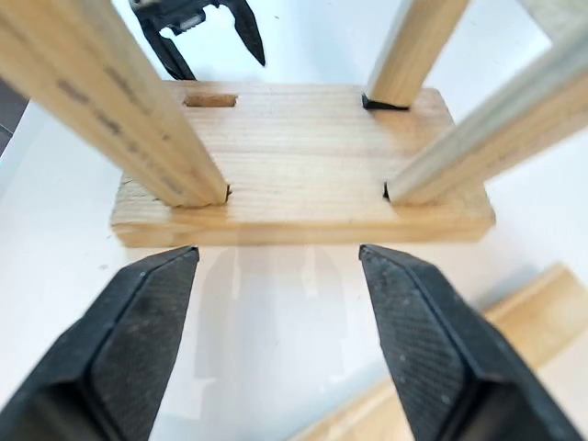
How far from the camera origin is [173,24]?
215 mm

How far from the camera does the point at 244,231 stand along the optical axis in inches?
6.31

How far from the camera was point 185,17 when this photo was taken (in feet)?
0.706

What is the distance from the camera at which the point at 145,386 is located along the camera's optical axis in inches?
2.58

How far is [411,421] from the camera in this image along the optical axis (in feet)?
0.219

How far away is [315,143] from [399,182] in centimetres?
5.9

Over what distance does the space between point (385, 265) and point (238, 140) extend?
0.135 meters

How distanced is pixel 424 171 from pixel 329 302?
0.279 ft

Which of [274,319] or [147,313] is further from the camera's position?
[274,319]

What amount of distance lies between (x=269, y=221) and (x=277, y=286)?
38mm

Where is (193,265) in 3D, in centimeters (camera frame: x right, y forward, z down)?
(-3.4, 9.8, 1.0)

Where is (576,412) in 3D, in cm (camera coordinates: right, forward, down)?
(14.6, 13.7, 8.9)

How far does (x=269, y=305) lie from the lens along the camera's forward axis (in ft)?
0.517

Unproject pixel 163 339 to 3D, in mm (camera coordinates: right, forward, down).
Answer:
(-33, 74, 27)

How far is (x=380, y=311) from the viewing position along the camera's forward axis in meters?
0.085

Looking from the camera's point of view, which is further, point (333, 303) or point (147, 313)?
point (333, 303)

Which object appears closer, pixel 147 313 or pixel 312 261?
pixel 147 313

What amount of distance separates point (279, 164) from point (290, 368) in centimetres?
11.5

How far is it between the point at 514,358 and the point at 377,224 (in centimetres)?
10.8

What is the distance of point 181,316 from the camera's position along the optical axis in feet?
0.286

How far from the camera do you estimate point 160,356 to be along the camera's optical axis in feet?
0.236
